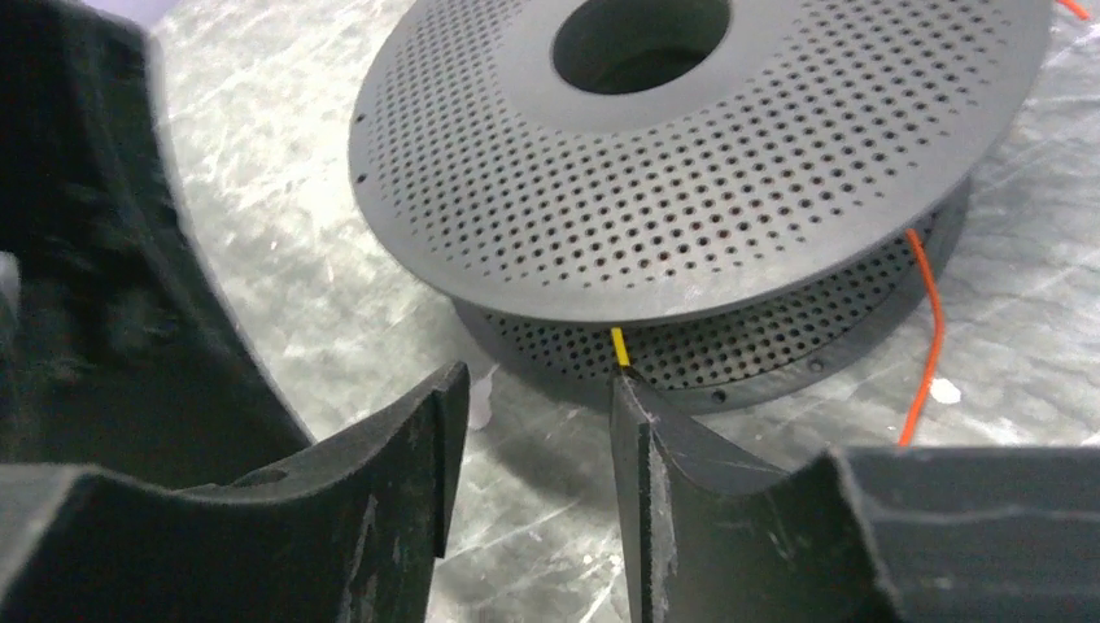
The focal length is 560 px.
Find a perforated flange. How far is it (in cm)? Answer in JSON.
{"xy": [658, 201], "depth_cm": 13.4}
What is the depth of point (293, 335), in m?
0.247
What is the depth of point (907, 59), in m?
0.131
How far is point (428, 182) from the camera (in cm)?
16.3
